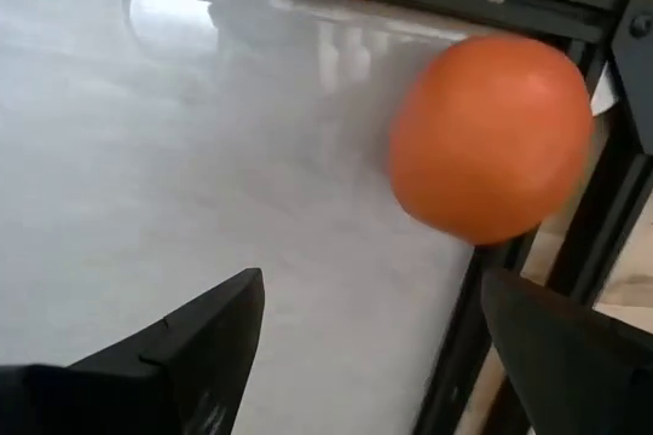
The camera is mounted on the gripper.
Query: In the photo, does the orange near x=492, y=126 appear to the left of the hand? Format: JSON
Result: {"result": false}
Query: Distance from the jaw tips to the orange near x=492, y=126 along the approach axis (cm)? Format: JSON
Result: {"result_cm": 3.3}
